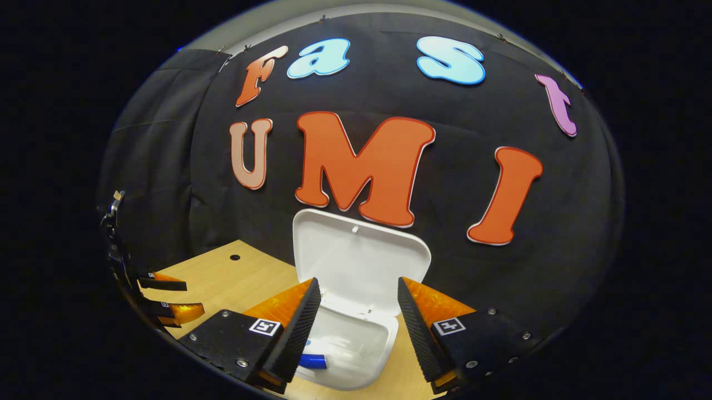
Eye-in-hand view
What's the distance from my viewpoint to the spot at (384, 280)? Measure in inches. Looks like 8.4 in.
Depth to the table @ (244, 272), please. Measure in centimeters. 59.3 cm from the camera.
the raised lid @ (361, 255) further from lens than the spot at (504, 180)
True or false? False
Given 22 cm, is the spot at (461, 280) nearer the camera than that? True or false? False
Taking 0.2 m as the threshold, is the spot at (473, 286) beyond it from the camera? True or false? True
